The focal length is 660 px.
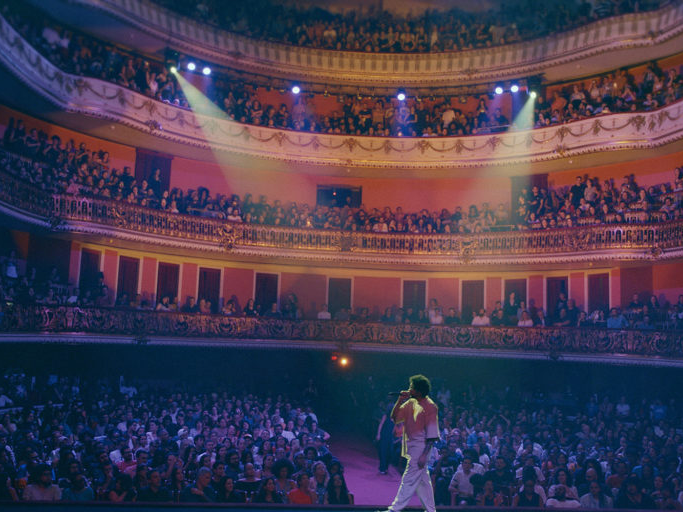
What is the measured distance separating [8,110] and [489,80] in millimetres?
16689

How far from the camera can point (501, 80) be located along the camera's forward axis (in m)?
25.0

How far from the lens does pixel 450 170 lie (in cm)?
2523

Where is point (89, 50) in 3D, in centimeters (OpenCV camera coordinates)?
(-833, -679, 2168)

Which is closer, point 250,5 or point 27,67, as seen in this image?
point 27,67

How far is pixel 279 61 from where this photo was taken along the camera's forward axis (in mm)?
25245

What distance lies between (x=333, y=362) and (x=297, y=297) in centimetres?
318

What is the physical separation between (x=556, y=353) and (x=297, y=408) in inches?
319

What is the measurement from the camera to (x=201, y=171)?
2488cm

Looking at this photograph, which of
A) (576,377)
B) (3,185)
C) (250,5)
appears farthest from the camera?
(250,5)

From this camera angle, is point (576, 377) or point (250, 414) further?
point (576, 377)

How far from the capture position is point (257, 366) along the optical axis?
23384 millimetres

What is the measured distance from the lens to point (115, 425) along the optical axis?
14.3 metres

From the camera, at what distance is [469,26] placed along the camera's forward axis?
1015 inches

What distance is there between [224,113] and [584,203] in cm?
1292

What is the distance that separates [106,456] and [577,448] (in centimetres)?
926

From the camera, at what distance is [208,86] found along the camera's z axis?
24.6 meters

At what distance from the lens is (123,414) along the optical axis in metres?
14.8

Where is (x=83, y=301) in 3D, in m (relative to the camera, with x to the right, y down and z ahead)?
(-7.22, 1.27, 18.36)

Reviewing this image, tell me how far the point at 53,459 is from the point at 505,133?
1874 centimetres

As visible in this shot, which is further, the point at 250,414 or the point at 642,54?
the point at 642,54

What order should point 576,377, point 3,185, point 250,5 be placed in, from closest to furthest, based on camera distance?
point 3,185 → point 576,377 → point 250,5

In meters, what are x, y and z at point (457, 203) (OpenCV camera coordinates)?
(4.65, -2.10, 26.35)
